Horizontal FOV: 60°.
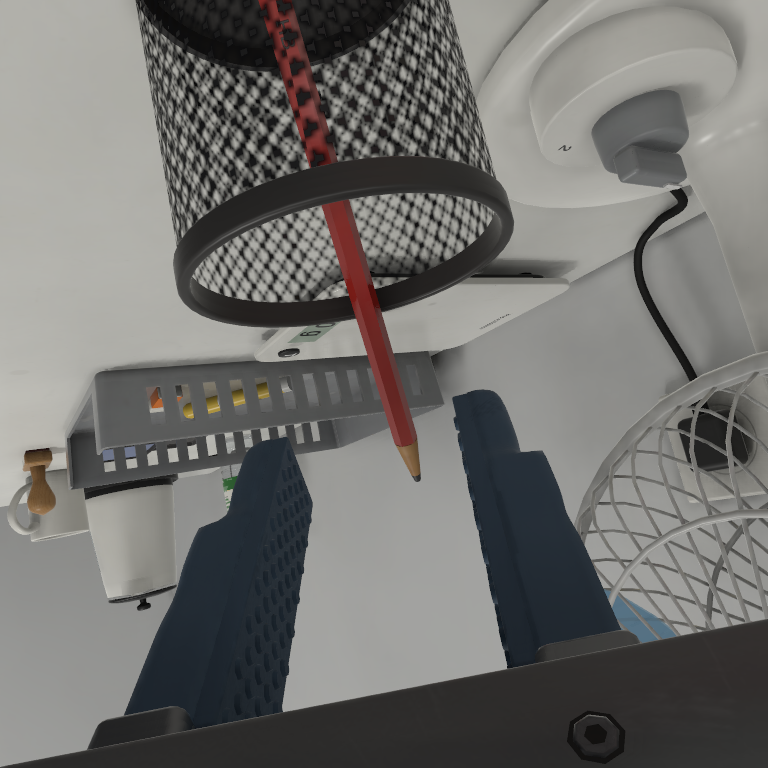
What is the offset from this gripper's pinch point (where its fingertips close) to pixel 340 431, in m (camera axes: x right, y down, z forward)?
(-0.059, 0.049, 0.747)

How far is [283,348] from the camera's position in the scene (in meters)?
0.52

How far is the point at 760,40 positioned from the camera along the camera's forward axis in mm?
225

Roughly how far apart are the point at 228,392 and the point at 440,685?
1.766 feet

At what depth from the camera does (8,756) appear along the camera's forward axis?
161.8 cm

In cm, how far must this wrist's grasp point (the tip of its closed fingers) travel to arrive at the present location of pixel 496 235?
6.2

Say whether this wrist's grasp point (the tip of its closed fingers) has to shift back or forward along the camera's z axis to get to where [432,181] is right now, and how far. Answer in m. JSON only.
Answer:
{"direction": "back", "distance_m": 0.027}

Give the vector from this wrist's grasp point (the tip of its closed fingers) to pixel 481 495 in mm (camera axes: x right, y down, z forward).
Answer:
(18, 3, -42)

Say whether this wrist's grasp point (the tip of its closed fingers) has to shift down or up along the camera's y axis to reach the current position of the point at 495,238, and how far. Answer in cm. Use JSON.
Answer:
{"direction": "up", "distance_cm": 5.3}

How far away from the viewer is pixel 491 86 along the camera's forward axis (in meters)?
0.25

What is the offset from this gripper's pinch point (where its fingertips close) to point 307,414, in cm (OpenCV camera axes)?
(-7.0, 1.3, 46.2)

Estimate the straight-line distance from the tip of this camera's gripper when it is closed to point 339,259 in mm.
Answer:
61

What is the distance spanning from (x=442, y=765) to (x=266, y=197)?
0.325 ft

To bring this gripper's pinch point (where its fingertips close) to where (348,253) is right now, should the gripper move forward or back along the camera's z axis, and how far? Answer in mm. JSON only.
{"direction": "forward", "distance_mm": 28}

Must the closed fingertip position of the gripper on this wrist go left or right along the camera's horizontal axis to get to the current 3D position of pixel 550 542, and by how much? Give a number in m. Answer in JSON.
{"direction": "right", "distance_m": 0.025}

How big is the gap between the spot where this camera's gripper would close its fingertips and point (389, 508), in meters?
0.74

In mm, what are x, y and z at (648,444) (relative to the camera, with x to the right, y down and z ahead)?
(215, 49, 534)

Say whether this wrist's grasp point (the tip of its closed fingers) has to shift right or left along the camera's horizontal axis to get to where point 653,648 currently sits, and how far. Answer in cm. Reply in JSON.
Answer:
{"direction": "right", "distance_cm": 2.6}

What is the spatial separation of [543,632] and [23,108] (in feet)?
0.77

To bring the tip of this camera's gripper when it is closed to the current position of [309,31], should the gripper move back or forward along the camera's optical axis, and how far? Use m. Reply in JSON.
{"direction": "forward", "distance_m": 0.058}
